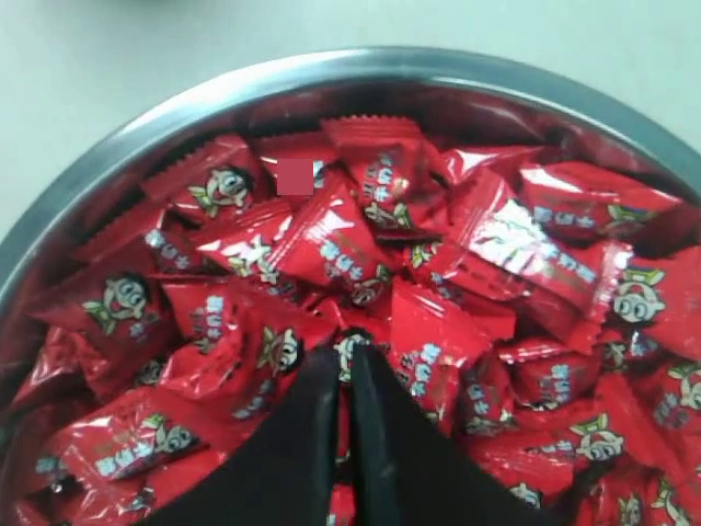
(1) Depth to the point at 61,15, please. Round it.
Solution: 17 centimetres.
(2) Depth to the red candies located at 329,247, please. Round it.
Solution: 15 centimetres.
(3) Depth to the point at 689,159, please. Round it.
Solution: 13 centimetres.
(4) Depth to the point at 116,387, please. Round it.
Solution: 15 centimetres.
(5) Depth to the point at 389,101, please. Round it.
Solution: 14 centimetres.
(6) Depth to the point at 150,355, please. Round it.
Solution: 15 centimetres.
